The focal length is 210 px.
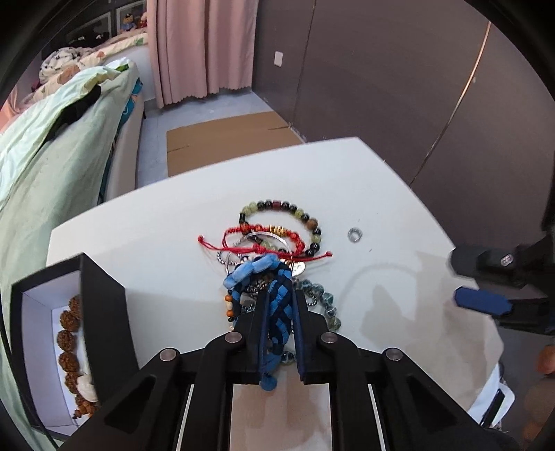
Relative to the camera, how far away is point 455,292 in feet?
0.458

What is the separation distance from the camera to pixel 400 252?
184mm

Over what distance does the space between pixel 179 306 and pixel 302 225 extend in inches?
4.84

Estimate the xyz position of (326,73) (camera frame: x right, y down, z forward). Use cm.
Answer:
(19.9, -70.4, 67.4)

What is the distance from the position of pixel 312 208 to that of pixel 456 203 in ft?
1.680

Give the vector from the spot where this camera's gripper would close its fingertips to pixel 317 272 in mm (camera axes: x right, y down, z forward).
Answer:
(31, -10, 37)

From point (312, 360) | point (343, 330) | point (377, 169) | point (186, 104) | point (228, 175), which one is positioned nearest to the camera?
point (312, 360)

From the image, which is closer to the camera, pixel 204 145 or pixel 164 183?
pixel 164 183

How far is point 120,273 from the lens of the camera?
145mm

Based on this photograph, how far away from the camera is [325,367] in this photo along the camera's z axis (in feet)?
0.212

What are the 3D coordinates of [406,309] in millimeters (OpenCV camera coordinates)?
(110, 59, 155)

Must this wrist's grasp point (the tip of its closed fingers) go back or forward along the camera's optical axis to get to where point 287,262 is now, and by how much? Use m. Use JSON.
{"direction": "forward", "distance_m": 0.028}

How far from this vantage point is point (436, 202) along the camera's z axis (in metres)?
0.492

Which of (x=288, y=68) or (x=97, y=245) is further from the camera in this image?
(x=288, y=68)

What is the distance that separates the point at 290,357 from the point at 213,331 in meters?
0.055

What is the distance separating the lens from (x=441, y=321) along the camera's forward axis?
0.149 metres

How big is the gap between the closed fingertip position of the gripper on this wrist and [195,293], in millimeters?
65

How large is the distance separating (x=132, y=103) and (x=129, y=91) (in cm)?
7.2

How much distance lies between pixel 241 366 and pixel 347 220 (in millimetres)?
166

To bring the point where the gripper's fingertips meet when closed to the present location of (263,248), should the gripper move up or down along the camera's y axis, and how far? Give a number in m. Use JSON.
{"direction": "up", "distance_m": 0.030}

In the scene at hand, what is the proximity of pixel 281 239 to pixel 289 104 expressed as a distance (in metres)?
1.146

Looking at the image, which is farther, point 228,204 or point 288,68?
point 288,68

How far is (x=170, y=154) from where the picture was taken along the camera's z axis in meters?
0.901

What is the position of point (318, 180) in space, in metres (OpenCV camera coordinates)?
(0.042, -0.066, 0.222)

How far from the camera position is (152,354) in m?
0.119

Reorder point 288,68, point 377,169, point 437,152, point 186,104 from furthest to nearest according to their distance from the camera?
point 186,104
point 288,68
point 437,152
point 377,169

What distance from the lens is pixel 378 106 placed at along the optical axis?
0.549 m
